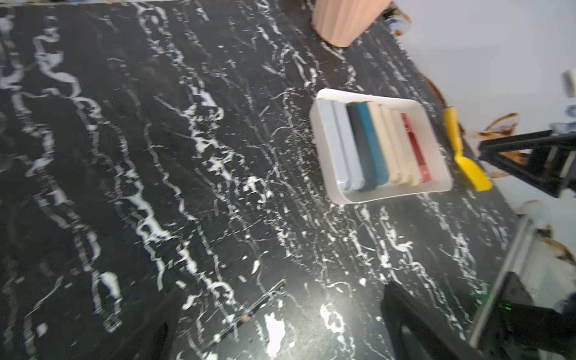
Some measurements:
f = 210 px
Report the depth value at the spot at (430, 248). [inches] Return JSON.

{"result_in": 15.4}

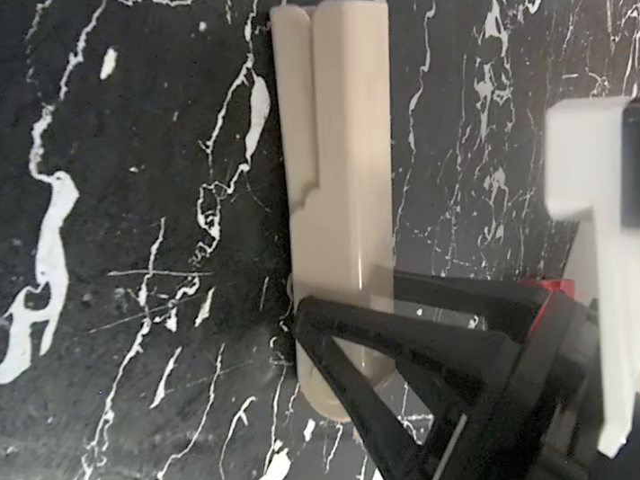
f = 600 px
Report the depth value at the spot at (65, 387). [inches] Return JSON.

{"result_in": 6.9}

